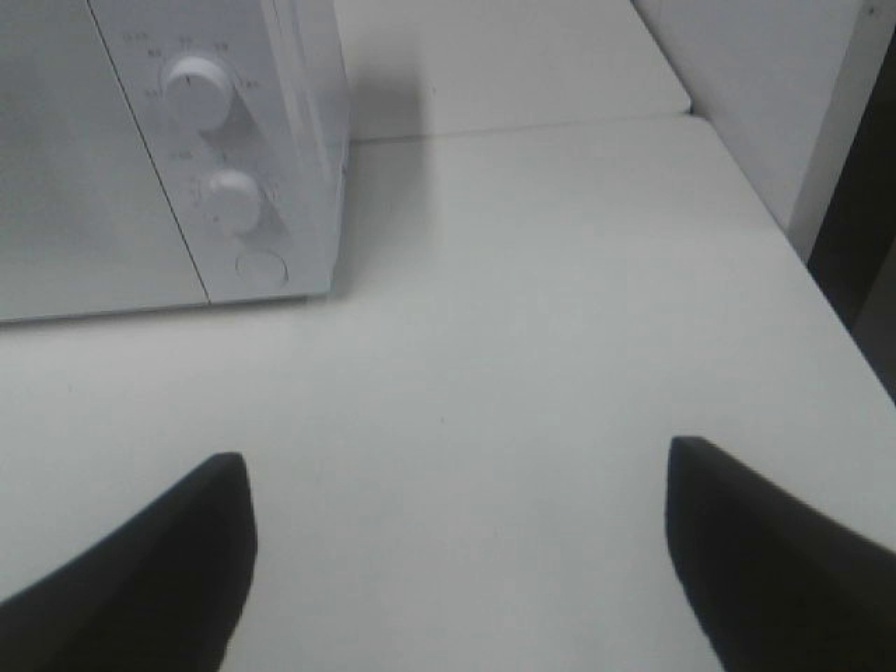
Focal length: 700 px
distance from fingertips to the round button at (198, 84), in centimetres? approx. 35.9 cm
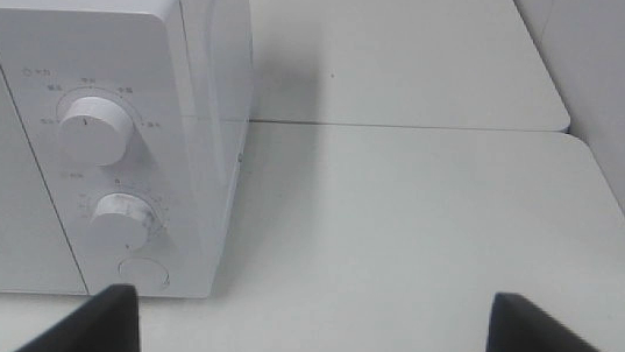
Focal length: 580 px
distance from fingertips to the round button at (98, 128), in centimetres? approx. 23.6 cm
